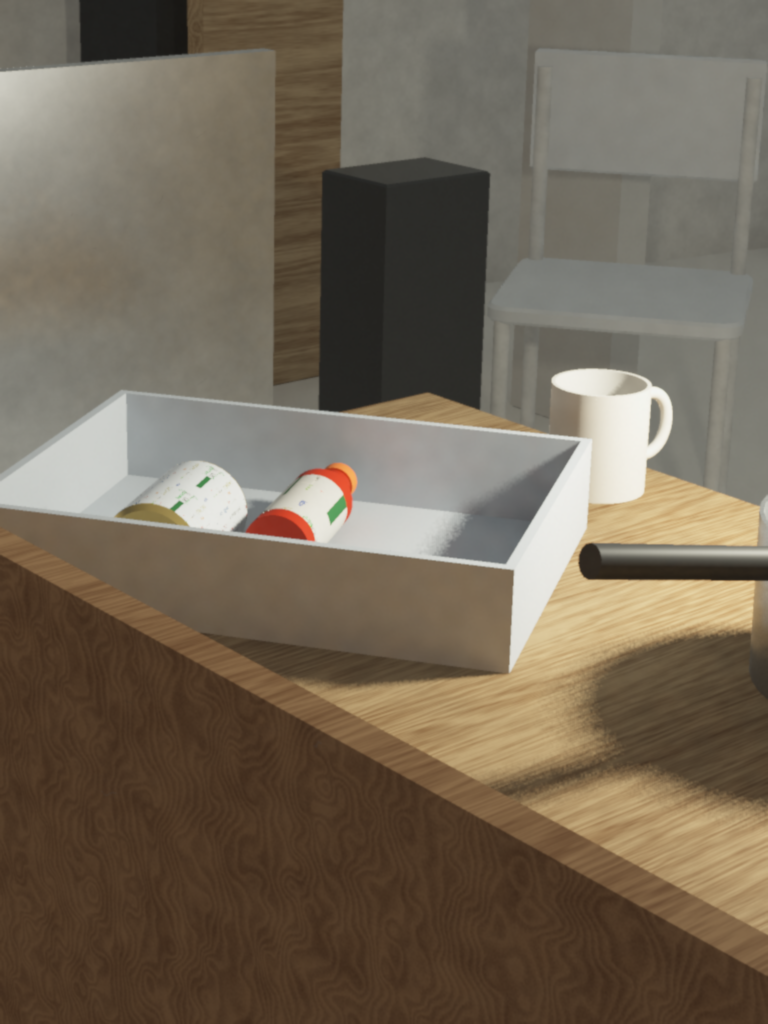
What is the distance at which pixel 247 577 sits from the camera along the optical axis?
140.0 cm

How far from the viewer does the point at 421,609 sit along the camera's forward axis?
137.3 cm

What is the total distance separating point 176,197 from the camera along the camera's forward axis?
6.749 ft

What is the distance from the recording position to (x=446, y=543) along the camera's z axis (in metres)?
1.594

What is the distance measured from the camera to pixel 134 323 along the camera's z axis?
2.065 meters

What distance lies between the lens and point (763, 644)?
1340 millimetres

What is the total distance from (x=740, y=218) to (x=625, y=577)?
266.2cm

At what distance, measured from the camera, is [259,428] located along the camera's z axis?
5.526 feet

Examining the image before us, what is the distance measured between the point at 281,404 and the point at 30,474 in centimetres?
299.3

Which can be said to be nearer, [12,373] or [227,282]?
[12,373]

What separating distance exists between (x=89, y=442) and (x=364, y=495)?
228 mm

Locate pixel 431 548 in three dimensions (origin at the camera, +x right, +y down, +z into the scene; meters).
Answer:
(0.037, 0.028, 1.583)

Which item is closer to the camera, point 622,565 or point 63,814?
point 63,814

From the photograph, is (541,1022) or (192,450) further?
(192,450)

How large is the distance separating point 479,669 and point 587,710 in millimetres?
90

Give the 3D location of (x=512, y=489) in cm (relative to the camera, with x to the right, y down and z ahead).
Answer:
(10.3, -1.8, 164.3)

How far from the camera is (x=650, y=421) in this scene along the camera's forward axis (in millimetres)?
4471
